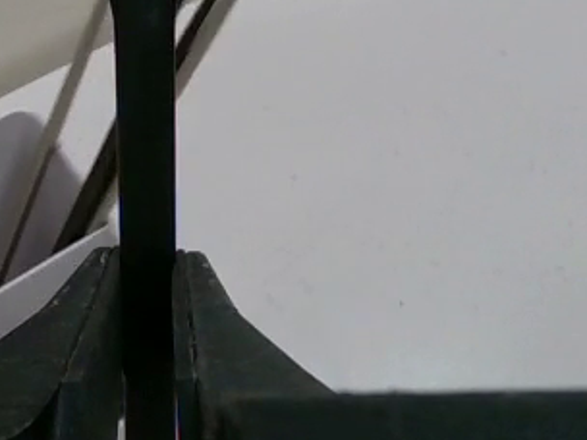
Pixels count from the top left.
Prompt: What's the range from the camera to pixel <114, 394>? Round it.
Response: 12 centimetres

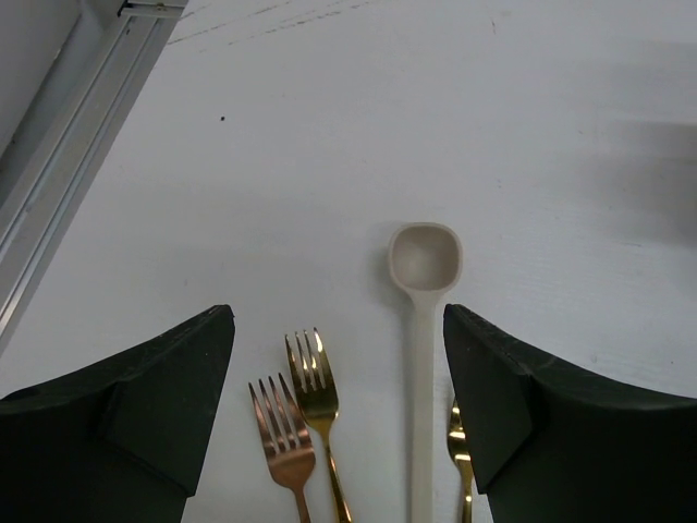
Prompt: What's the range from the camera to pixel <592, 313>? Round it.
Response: 27 centimetres

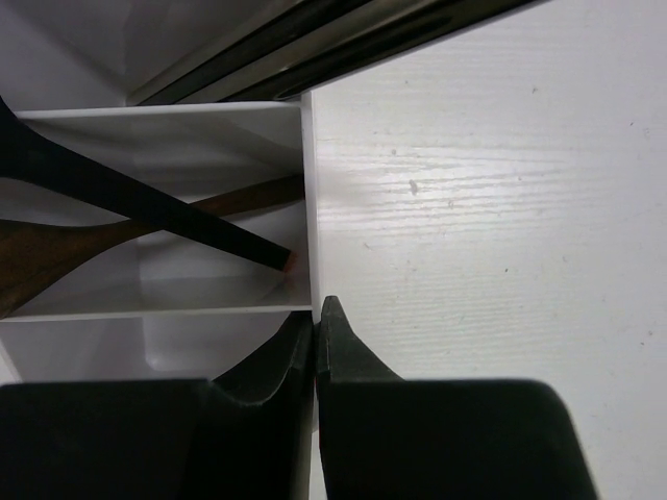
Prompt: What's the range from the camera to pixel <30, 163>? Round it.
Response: 10 centimetres

